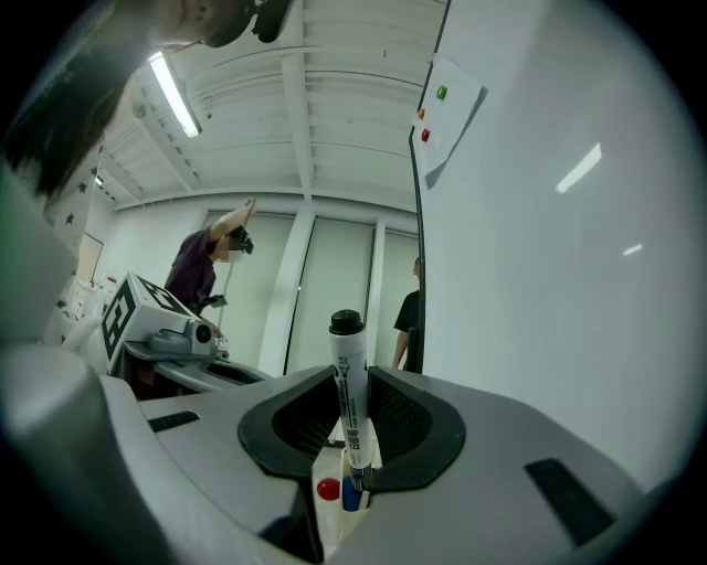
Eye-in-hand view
(1) Pixel (233, 330) is how far from the camera?
Solution: approx. 1.64 meters
(2) Pixel (421, 247) is how far from the camera?
Solution: approx. 0.30 meters
(3) Pixel (372, 228) is how far from the camera?
Solution: approx. 2.12 meters
(4) Pixel (306, 161) is how far from the camera?
Solution: approx. 1.49 meters
(5) Pixel (499, 270) is how far from the camera?
Solution: approx. 0.12 meters
(6) Pixel (337, 194) is how far from the camera?
Solution: approx. 1.85 meters
(7) Determine the distance from pixel (372, 228) to pixel (233, 330).
Solution: approx. 2.12 meters
(8) Work out how far pixel (306, 161) is from pixel (499, 270).
Solution: approx. 1.95 meters
